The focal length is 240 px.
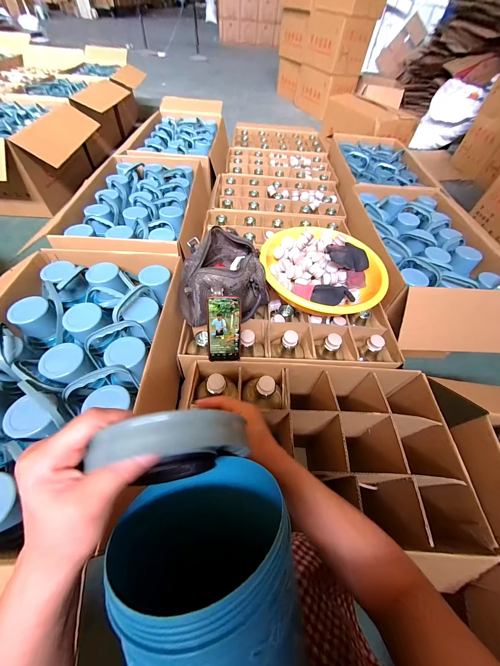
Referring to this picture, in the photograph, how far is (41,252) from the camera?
70.1 cm

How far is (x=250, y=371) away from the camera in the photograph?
25.85 inches

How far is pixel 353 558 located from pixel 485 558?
1.261 ft

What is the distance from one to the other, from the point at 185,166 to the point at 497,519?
1482 mm

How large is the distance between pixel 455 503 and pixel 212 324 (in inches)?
25.34

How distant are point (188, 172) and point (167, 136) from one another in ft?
1.50

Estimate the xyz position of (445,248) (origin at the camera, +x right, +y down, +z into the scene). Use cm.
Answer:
(69.9, -30.1, 87.1)

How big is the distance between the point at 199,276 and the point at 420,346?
111.4cm

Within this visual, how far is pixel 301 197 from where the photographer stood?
1124 millimetres

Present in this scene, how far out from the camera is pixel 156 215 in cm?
91.8

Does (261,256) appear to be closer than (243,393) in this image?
No

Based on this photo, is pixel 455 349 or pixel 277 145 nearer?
pixel 455 349

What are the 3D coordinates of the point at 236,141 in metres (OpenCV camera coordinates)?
(-0.088, -1.215, 1.548)

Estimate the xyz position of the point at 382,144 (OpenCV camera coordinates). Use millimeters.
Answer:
(788, -1126, 1453)

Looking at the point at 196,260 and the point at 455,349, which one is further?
the point at 455,349

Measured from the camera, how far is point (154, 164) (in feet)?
3.64

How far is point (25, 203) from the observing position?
1389mm

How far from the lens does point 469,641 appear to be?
0.21 metres

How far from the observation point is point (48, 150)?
1.30 meters

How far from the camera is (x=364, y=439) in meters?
0.65

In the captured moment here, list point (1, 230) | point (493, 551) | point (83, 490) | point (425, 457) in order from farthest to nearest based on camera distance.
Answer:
point (1, 230) > point (425, 457) > point (493, 551) > point (83, 490)

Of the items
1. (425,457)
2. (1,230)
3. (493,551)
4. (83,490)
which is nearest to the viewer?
(83,490)

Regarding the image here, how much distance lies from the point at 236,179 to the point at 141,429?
52.25 inches
